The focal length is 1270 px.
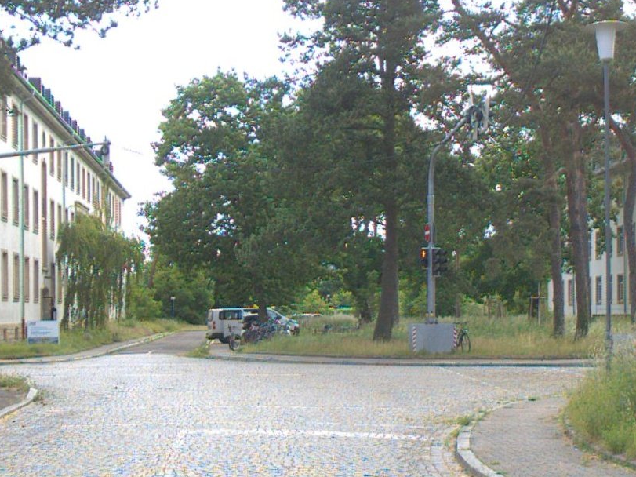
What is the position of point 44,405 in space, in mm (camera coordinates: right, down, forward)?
(-4836, 2808, 22144)

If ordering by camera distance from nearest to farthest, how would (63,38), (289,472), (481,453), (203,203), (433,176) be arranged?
(289,472) < (481,453) < (63,38) < (433,176) < (203,203)

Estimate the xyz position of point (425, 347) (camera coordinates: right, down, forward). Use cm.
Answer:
(352, 341, 4155)

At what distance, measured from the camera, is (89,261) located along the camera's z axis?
7110cm

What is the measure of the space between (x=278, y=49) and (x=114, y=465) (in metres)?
37.4

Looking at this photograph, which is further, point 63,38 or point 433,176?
point 433,176

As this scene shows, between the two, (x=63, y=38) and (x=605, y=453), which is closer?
(x=605, y=453)

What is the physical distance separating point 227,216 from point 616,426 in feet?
154

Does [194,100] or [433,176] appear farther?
[194,100]

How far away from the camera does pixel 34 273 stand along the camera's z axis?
6603cm

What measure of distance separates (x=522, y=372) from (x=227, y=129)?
3163 cm

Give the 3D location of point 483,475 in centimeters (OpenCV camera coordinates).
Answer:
(160, 218, 1219)

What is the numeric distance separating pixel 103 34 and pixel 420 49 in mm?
27645

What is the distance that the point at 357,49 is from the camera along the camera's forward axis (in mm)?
50772

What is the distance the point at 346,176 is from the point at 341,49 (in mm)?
6880

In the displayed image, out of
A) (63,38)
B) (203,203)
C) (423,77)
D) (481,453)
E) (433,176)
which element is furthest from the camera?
(203,203)

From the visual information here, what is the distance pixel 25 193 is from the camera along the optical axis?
210 ft

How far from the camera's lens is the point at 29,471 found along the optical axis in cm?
1233

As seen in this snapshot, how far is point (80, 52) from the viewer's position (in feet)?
79.4

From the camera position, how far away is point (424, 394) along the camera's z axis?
79.4 ft

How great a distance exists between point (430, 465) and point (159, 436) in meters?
3.97

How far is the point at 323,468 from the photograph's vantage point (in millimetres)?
12570

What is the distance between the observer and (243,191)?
196 feet
